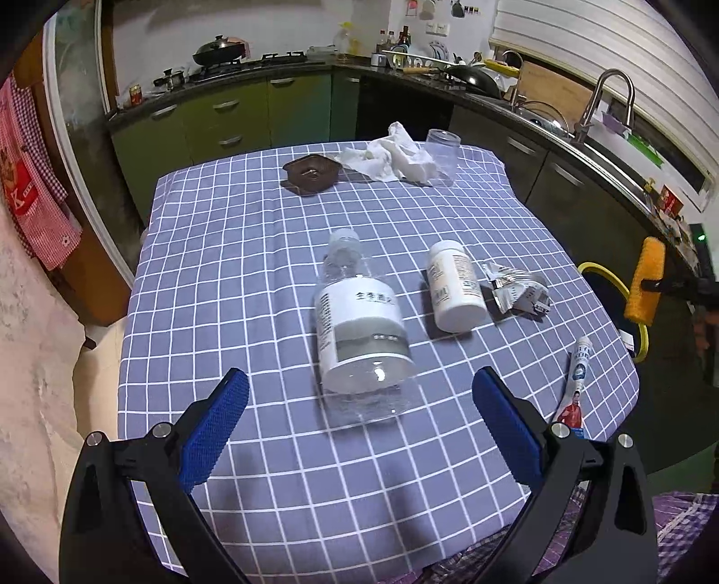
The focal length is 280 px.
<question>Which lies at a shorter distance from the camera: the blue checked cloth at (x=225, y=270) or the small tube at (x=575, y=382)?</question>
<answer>The small tube.</answer>
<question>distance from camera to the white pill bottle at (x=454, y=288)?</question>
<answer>Somewhere near 220 millimetres.</answer>
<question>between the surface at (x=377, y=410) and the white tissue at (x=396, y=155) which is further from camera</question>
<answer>The white tissue at (x=396, y=155) is further away.</answer>
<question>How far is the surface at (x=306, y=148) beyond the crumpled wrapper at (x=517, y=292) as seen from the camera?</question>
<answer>178 millimetres.</answer>
